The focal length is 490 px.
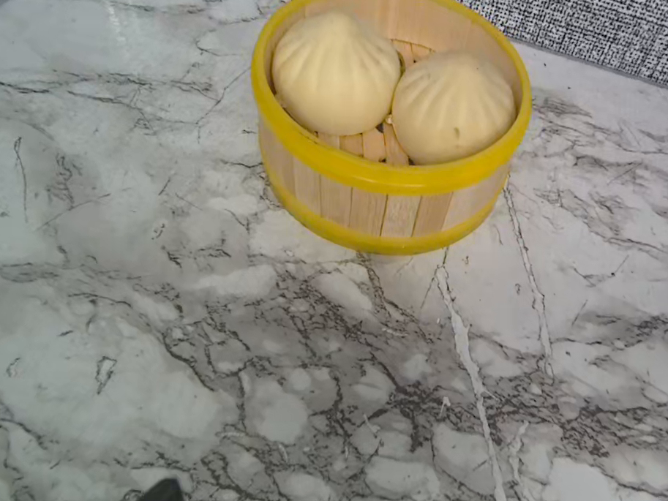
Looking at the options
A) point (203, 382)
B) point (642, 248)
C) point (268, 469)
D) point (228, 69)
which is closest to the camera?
point (268, 469)

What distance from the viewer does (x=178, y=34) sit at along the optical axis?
0.385 m

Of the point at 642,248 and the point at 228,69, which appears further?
the point at 228,69

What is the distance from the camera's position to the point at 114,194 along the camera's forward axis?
0.308 m

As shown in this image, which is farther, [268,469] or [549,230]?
[549,230]

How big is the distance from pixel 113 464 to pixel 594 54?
464 mm

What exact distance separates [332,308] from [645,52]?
1.227 ft

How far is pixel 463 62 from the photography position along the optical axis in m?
0.263

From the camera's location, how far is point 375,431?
0.237m

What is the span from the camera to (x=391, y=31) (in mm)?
335

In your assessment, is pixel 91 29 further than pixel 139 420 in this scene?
Yes

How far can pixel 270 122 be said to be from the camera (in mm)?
260

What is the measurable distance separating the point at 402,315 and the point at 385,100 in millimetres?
119

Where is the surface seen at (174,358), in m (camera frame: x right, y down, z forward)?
(-0.073, 0.048, 0.257)

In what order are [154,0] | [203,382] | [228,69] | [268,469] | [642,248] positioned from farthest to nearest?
1. [154,0]
2. [228,69]
3. [642,248]
4. [203,382]
5. [268,469]

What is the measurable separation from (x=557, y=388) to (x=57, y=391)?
238 millimetres

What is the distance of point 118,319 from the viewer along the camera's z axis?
0.878 feet

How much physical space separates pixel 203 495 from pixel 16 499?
71mm

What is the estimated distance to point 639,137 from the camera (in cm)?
34.4

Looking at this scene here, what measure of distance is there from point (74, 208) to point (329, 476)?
195 mm

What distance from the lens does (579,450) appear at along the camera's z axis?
230 mm

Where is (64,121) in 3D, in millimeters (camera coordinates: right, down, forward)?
(-160, -75, 335)

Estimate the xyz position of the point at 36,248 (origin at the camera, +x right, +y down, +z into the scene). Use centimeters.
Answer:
(-14.9, -0.2, 28.9)
